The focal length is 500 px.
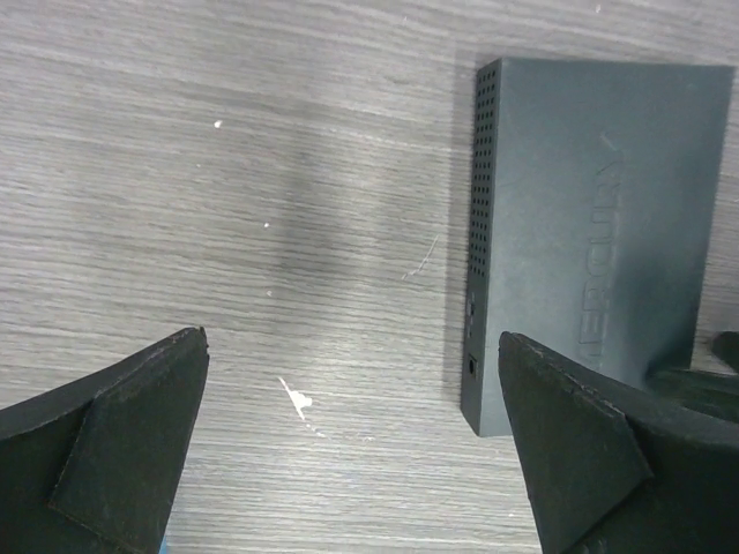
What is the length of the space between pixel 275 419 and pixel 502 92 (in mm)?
172

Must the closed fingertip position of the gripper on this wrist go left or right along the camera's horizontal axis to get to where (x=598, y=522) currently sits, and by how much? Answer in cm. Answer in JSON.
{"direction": "right", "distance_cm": 4.6}

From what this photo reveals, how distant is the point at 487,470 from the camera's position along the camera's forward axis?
0.253 meters

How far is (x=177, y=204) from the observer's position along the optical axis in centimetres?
20.7

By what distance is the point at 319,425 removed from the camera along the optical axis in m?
0.236

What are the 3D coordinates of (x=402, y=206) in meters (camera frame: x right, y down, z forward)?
(0.014, -0.031, 0.220)

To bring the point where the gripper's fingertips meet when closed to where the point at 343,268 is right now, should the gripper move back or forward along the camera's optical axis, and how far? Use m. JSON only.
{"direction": "forward", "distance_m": 0.073}

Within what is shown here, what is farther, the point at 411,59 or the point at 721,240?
the point at 721,240

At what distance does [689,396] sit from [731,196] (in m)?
0.103

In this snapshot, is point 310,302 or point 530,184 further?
point 310,302

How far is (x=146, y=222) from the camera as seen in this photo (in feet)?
0.678

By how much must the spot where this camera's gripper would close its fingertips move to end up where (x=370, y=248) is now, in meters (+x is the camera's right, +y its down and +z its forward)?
(0.006, -0.031, 0.072)

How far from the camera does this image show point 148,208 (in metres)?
0.206

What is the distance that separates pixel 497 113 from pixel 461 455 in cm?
16.2

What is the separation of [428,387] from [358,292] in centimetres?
5.8

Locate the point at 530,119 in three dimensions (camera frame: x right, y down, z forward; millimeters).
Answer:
(62, -61, 195)

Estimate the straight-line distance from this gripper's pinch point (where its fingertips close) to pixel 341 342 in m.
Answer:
0.081

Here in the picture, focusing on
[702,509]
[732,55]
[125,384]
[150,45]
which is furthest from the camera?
[732,55]

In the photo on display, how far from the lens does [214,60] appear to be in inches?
7.78

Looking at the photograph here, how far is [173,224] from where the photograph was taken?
20.8cm

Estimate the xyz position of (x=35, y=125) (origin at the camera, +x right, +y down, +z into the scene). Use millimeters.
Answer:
(-132, -60, 193)

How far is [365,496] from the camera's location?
247mm

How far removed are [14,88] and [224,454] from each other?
0.581 ft

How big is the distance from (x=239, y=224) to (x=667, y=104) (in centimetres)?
18.2

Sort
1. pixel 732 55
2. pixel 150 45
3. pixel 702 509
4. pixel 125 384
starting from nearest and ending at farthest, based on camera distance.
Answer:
pixel 702 509 < pixel 125 384 < pixel 150 45 < pixel 732 55

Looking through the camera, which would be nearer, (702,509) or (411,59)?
(702,509)

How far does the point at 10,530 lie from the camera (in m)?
0.065
